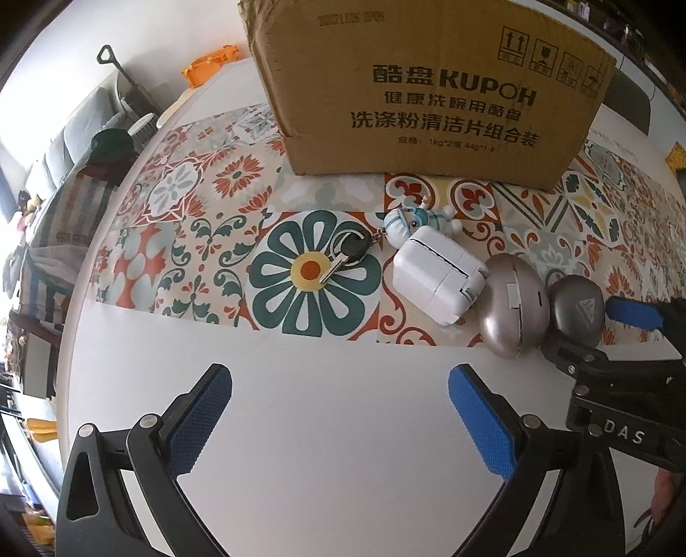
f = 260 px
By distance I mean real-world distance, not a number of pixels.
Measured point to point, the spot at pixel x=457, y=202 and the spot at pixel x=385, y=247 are 0.072 metres apart.
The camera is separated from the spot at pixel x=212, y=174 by 0.229 metres.
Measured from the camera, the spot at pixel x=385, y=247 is 0.172 metres away.
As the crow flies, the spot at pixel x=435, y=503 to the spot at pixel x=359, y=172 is 0.236 metres.
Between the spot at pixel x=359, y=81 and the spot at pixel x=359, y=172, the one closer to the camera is the spot at pixel x=359, y=81.
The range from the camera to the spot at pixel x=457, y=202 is 0.179 metres.
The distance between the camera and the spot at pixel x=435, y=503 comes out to 0.110 metres.
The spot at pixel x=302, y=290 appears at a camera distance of 0.168 metres.
